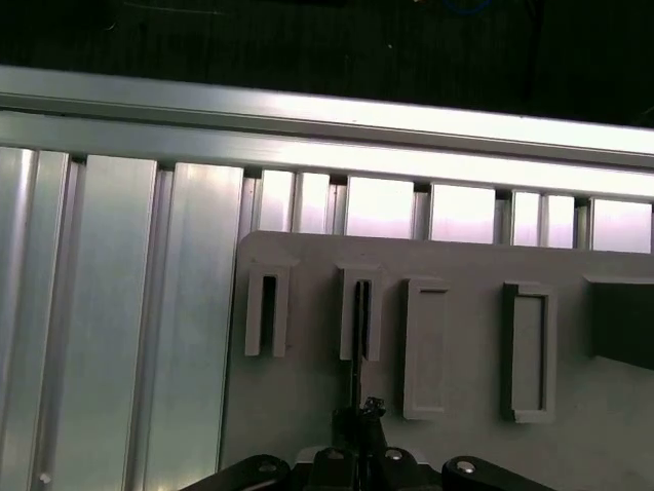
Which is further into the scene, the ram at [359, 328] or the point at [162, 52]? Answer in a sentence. Of the ram at [359, 328] and the point at [162, 52], the more distant from the viewpoint is the point at [162, 52].
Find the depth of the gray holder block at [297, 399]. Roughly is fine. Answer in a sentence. Seen from the camera, the gray holder block at [297, 399] lies at a depth of 18 centimeters.
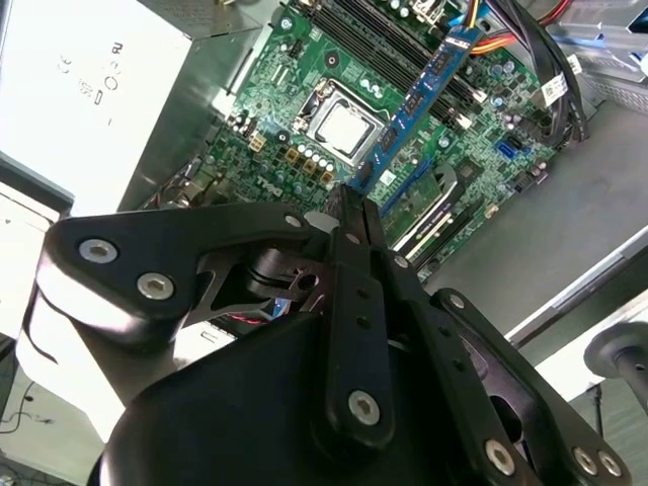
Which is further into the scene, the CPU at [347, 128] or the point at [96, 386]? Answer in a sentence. Of the CPU at [347, 128] and the point at [96, 386], the more distant from the viewpoint is the CPU at [347, 128].
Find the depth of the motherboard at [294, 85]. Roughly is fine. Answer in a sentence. Seen from the camera, the motherboard at [294, 85] lies at a depth of 33 centimeters.
